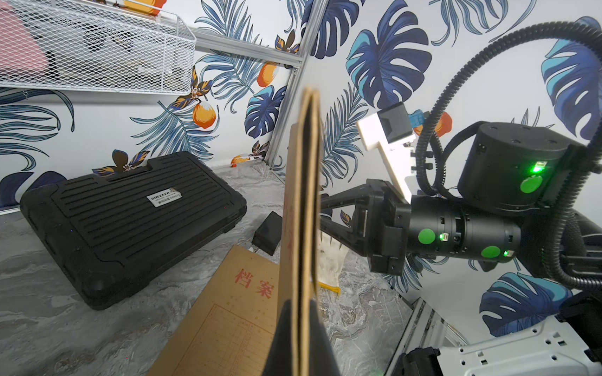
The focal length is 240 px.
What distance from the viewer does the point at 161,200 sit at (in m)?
0.549

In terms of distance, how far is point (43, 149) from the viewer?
484 millimetres

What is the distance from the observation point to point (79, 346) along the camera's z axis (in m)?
0.380

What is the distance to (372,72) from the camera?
0.687 metres

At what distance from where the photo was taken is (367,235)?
0.830ft

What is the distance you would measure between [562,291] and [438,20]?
2.099 ft

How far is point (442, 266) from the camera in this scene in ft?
2.187

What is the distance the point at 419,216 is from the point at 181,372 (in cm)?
44.3

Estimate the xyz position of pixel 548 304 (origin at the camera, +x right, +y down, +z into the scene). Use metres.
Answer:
(0.559, 0.247, 0.537)

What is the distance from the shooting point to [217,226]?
578mm

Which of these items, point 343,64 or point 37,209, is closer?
point 37,209

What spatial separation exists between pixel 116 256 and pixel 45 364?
0.152 metres

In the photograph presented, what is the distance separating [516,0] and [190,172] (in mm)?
833

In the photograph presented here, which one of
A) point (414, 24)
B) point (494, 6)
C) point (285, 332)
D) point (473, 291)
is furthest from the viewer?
point (473, 291)

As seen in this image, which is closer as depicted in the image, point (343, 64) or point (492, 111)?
point (492, 111)

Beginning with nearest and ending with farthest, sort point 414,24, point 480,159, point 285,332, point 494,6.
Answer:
point 285,332 → point 480,159 → point 494,6 → point 414,24

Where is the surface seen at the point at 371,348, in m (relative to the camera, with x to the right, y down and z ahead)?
(0.165, 0.349, 0.559)

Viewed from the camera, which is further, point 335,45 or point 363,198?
point 335,45

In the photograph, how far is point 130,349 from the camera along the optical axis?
15.70 inches

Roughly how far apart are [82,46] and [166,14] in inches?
8.81

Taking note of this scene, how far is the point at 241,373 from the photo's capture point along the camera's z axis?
1.415ft

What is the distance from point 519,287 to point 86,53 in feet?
3.127

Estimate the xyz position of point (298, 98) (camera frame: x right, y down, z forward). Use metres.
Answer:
(-0.010, -0.321, 0.888)
